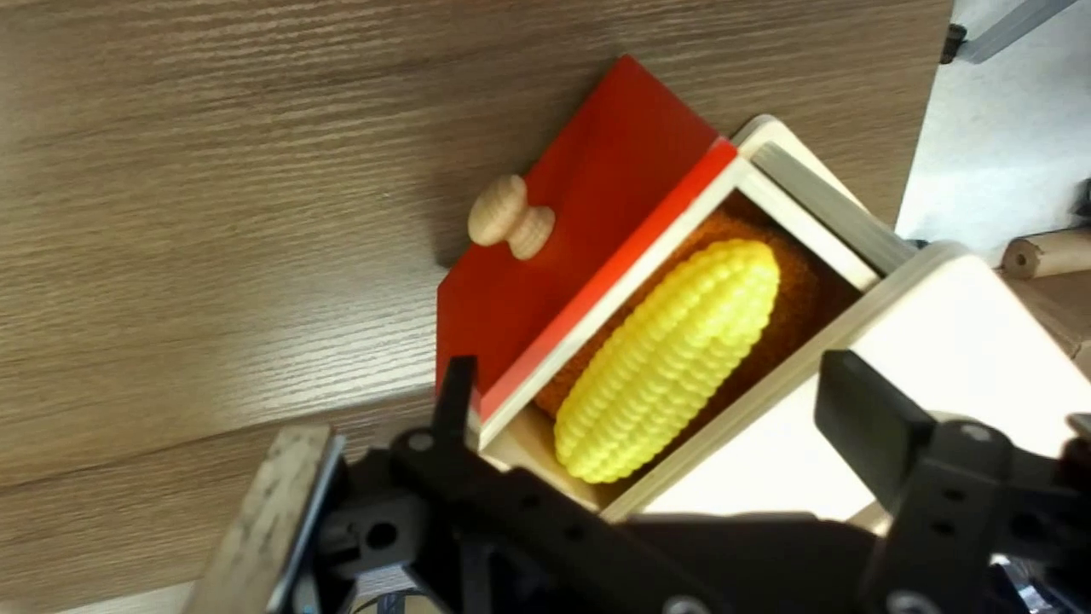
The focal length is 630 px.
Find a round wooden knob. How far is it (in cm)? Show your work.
Position in the image: (505, 220)
Opposite edges: (480, 193), (538, 251)
Size in the image = √((538 - 480)² + (251 - 193)²) = 82 px
Actual size ≈ 2.6 cm
Distance = focal length · actual size / size in the image = 630 · 2.6 / 82 = 20.0 cm
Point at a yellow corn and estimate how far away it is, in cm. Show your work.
Position in the image: (679, 344)
Opposite edges: (568, 470), (767, 246)
Size in the image = √((767 - 568)² + (470 - 246)²) = 300 px
Actual size ≈ 9.1 cm
Distance = focal length · actual size / size in the image = 630 · 9.1 / 300 = 19.1 cm
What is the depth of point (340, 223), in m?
0.241
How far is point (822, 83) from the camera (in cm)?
23.9
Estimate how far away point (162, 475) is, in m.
0.303
